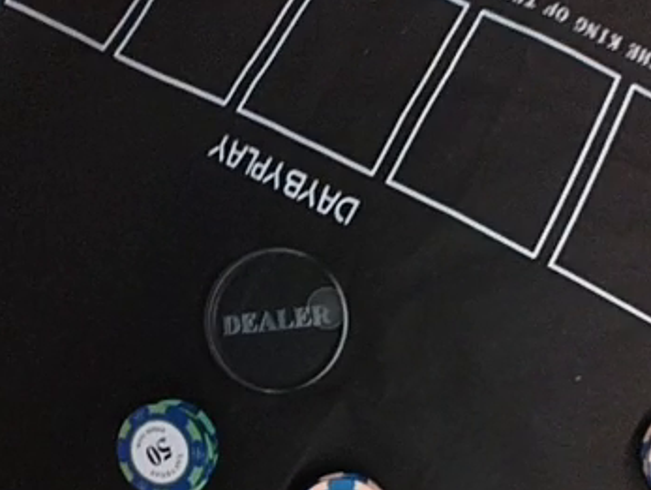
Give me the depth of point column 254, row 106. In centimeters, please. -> 28.8 cm
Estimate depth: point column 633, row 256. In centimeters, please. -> 24.8 cm
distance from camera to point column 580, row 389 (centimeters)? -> 24.2 cm
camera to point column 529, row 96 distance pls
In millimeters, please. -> 268 mm
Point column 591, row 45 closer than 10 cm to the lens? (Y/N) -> N
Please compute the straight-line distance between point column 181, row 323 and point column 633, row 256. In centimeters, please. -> 19.8 cm
